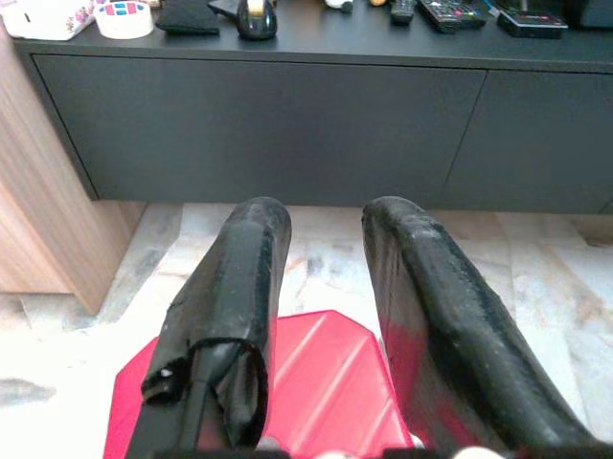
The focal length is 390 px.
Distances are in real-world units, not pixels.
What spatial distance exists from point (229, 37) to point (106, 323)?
0.705 metres

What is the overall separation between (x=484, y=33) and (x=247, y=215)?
79.7cm

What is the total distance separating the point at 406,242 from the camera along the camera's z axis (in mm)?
69

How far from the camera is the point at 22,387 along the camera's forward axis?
0.800 m

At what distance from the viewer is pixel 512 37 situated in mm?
689

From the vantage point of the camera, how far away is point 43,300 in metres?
0.791

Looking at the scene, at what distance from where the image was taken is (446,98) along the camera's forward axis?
0.652 m

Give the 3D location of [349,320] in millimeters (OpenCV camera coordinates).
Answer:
(54, 111, 430)

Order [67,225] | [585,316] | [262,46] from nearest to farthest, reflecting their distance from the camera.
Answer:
1. [262,46]
2. [67,225]
3. [585,316]

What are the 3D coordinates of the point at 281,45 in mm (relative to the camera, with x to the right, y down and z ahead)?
(-33, -294, 629)

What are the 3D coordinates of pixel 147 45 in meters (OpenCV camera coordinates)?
(-0.250, -0.290, 0.620)

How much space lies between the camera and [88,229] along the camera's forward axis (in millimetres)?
824

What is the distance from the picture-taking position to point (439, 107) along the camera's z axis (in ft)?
2.174

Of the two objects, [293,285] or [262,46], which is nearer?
[262,46]

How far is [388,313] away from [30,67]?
77.4cm

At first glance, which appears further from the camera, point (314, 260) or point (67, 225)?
point (314, 260)

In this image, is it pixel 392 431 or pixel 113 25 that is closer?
pixel 392 431

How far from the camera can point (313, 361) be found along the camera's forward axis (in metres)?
0.392

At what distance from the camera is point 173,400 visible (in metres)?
0.061

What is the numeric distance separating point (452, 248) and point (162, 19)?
0.716 metres

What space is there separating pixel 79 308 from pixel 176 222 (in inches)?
17.00

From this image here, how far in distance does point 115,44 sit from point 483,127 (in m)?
0.647

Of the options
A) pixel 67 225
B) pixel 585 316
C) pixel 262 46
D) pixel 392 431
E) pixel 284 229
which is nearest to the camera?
pixel 284 229
